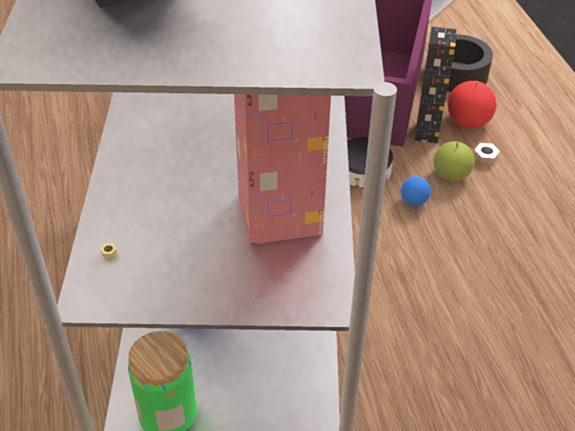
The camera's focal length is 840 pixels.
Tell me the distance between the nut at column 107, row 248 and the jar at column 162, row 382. about 16.4 cm
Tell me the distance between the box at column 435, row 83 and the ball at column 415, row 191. about 17.3 cm
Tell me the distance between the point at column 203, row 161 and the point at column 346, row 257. about 19.8 cm
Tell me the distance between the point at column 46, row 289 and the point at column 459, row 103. about 80.5 cm
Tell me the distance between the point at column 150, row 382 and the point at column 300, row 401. about 20.0 cm
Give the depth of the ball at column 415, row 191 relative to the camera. about 118.8 cm
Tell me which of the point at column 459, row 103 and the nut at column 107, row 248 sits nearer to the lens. the nut at column 107, row 248
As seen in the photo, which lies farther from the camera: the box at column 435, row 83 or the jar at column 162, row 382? the box
